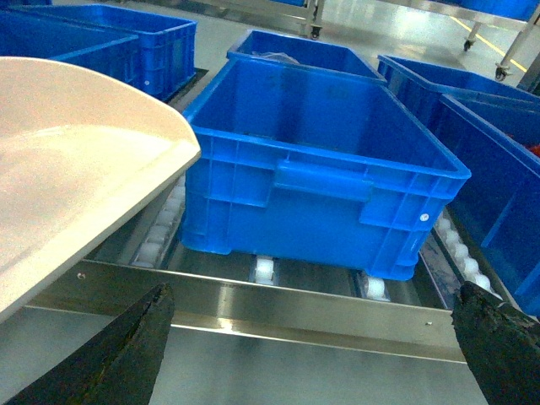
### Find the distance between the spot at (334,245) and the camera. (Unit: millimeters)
I'd estimate 428 mm.

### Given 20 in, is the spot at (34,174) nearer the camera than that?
Yes.

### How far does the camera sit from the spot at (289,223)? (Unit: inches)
The spot at (289,223) sits about 16.1 in away.

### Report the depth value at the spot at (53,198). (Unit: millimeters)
It's about 247 mm away.

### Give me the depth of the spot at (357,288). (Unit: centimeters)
I'd estimate 45.8 cm.

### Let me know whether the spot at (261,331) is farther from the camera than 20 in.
No.

